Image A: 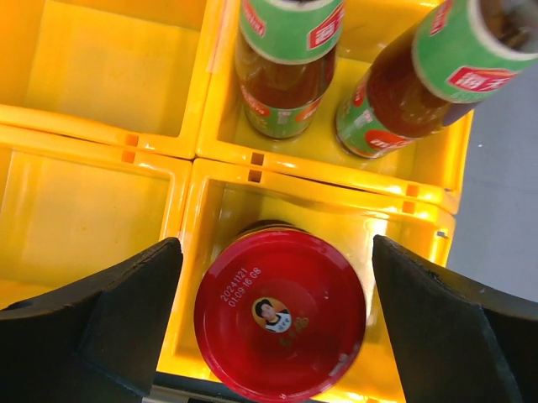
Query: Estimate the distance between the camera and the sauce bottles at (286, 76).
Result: The distance from the camera to the sauce bottles at (286, 76) comes out to 14 centimetres.
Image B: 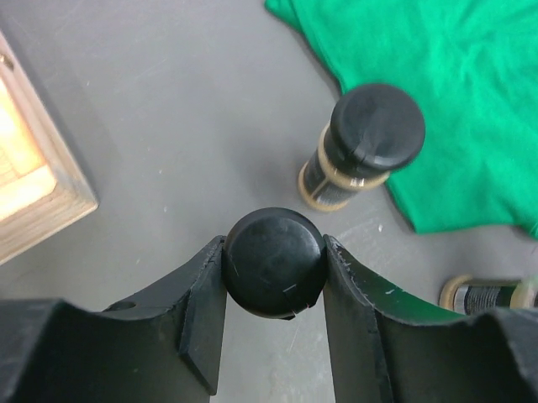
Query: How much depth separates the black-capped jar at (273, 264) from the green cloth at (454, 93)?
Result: The additional distance from the camera to the green cloth at (454, 93), beyond the black-capped jar at (273, 264), is 11 centimetres.
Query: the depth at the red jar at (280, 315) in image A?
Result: The depth of the red jar at (280, 315) in image A is 12 centimetres.
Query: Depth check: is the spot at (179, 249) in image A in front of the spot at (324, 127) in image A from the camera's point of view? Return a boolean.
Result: True
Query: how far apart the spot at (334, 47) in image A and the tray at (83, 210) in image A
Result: Measured point to point, the spot at (334, 47) in image A and the tray at (83, 210) in image A are 22 centimetres apart.
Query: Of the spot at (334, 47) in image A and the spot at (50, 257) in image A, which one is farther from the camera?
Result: Seen from the camera, of the spot at (50, 257) in image A and the spot at (334, 47) in image A the further one is the spot at (50, 257) in image A.
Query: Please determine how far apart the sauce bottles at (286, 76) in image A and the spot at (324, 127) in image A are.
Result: Taking depth into account, the sauce bottles at (286, 76) in image A and the spot at (324, 127) in image A are 12 centimetres apart.
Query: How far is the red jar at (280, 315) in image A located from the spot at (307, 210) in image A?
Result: Between the red jar at (280, 315) in image A and the spot at (307, 210) in image A, the distance is 14 centimetres.
